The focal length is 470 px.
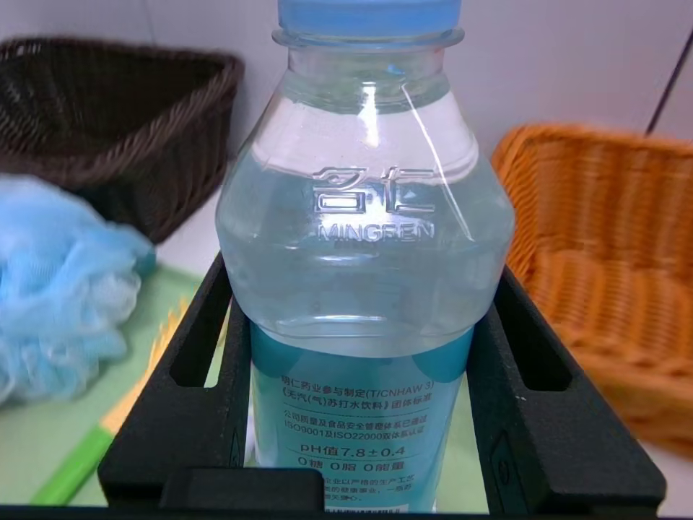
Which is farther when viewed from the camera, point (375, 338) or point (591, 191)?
point (591, 191)

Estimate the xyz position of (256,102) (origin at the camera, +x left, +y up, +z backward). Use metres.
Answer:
(0.083, 0.144, -0.428)

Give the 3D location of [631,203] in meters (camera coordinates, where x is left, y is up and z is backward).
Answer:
(-0.190, 0.038, -0.328)

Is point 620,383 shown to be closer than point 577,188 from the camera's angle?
Yes

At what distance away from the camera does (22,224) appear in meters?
0.23

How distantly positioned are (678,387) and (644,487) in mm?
149

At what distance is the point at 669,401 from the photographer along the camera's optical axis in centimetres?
19.2

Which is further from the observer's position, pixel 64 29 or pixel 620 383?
pixel 64 29

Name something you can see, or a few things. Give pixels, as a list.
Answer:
- water bottle [361, 217]

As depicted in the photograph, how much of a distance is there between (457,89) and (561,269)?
0.15 m

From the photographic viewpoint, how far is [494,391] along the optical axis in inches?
3.69

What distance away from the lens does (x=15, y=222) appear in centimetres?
23.1

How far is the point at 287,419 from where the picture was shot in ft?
0.34

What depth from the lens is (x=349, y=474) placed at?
107 mm

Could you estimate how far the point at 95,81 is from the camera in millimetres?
470

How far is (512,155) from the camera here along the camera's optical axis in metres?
0.32

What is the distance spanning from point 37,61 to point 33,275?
14.67 inches

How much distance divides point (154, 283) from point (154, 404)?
0.31 meters
